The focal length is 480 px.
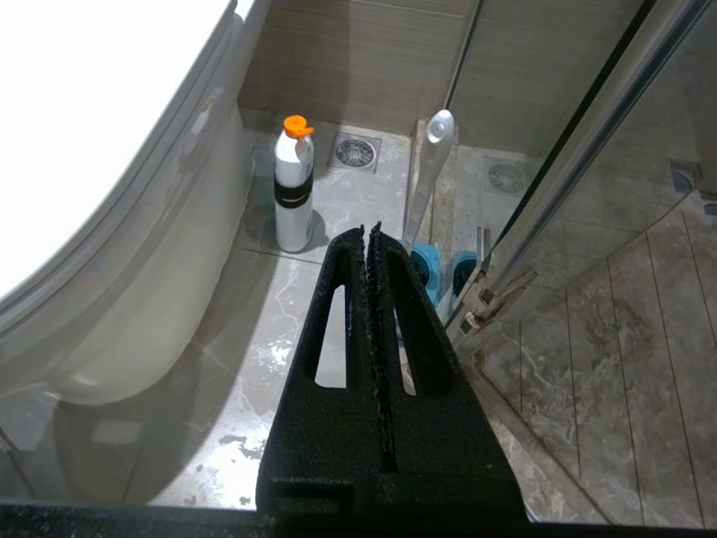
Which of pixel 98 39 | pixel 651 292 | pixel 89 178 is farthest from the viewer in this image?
pixel 651 292

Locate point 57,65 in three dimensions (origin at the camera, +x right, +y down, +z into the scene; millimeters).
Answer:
(-256, -172, 385)

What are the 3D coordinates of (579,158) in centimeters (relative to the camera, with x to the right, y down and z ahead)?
(13.2, -6.6, 30.3)

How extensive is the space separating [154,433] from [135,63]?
0.439m

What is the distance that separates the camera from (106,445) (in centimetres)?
57.9

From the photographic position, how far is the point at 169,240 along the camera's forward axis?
0.514 metres

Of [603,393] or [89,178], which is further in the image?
[603,393]

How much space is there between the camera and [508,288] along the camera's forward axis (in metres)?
0.425

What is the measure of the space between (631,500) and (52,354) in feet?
2.149

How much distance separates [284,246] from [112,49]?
400 millimetres

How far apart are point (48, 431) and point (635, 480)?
738 mm

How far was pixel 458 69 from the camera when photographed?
0.801m

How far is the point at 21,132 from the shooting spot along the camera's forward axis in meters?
0.343

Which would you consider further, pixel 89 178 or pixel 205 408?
pixel 205 408

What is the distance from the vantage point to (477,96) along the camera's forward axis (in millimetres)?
825

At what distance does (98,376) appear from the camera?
0.526m

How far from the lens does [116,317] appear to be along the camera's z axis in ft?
1.540

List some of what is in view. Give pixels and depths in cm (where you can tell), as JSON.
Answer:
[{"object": "white cleaner bottle", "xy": [294, 193], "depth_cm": 64.9}, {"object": "brush handle", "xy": [431, 171]}]
